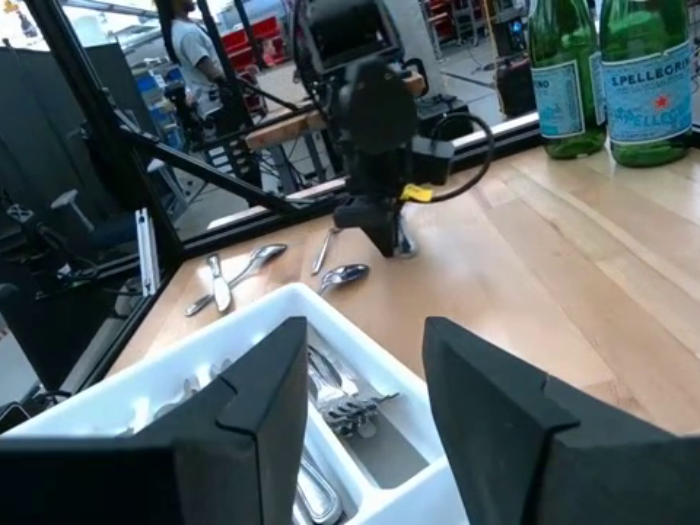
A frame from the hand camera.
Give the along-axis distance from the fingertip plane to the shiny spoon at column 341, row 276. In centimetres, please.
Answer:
40.7 centimetres.
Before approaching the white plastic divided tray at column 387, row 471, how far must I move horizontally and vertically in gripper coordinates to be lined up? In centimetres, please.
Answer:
Right 2.7 centimetres; down 16.6 centimetres.
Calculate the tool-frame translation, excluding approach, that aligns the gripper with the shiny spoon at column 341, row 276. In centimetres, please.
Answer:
Right 0.8 centimetres; down 14.9 centimetres.
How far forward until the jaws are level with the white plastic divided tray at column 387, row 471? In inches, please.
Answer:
5.1 inches.
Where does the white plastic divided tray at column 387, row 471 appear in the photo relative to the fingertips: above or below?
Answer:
Below.
